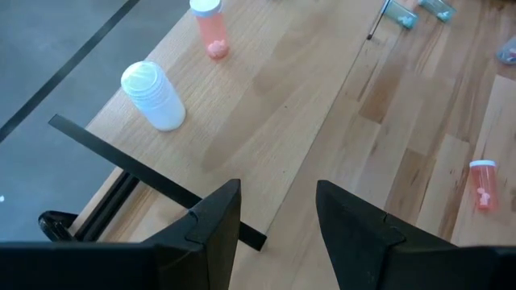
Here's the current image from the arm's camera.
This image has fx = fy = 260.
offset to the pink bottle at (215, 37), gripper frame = 5.3 cm to the left; 6.9 cm up; 17.3 cm forward
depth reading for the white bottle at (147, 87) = 19.4 cm
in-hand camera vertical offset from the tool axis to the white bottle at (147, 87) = 3.1 cm up
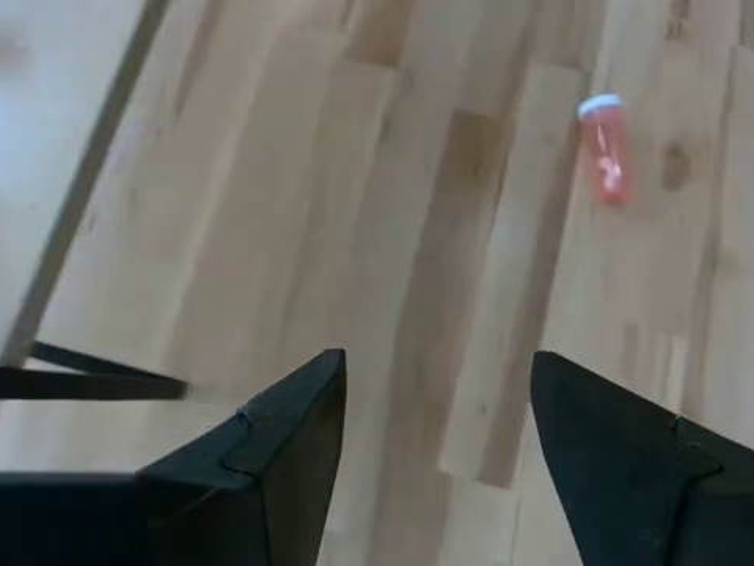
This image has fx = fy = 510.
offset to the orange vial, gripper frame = 11.5 cm to the right; 4.6 cm up; 23.8 cm forward
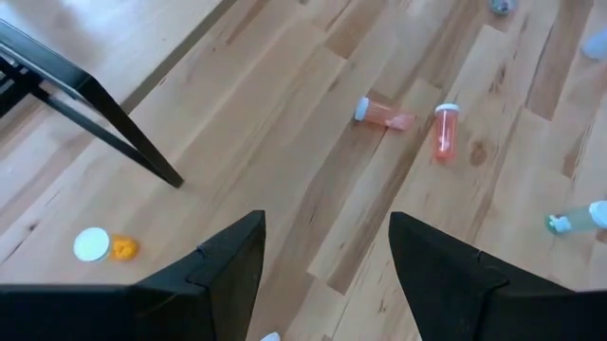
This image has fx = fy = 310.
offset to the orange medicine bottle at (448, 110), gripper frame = 15.5 cm to the right; 0.3 cm up; 26.5 cm forward
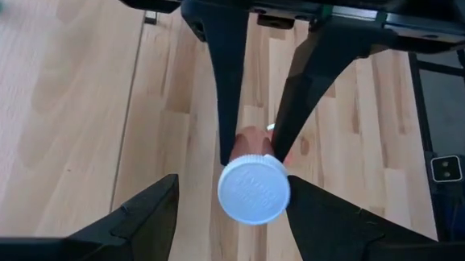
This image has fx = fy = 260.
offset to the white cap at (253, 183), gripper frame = 0.5 cm to the right; 0.9 cm up; 1.2 cm back
